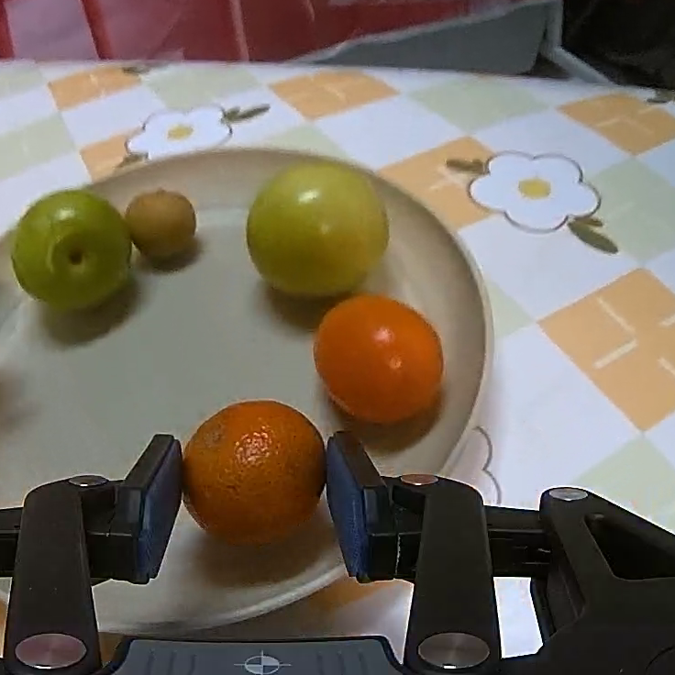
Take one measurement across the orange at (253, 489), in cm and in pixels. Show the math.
Physical span ≈ 3.1 cm
Opposite edges: (253, 401), (253, 543)
Span in the image = 543 − 401 = 142 px
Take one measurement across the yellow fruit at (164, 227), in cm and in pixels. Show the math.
Physical span ≈ 2.7 cm
Opposite edges: (152, 191), (174, 257)
Span in the image = √((174 − 152)² + (257 − 191)²) = 70 px
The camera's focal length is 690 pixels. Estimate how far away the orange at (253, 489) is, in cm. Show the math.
Distance from the camera = focal length × physical span / span in the image = 690 × 3.1 / 142 = 15.1 cm
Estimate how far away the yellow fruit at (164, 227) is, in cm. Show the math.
Distance from the camera = focal length × physical span / span in the image = 690 × 2.7 / 70 = 26.6 cm
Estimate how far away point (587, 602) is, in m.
0.06
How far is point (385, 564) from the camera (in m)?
0.10
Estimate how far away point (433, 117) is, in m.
0.33
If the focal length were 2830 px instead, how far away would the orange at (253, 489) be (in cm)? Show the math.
Distance from the camera = focal length × physical span / span in the image = 2830 × 3.1 / 142 = 61.8 cm
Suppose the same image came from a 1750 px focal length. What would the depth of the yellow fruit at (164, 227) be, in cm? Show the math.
Distance from the camera = focal length × physical span / span in the image = 1750 × 2.7 / 70 = 67.5 cm
